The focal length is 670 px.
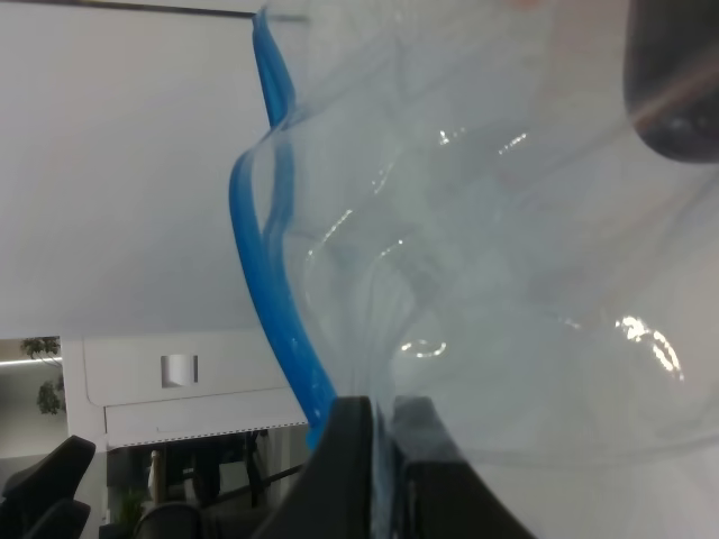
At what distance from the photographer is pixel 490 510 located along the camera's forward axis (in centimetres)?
8.2

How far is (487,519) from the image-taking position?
3.17 inches

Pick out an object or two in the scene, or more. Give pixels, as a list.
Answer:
- blue seal strip (271,292)
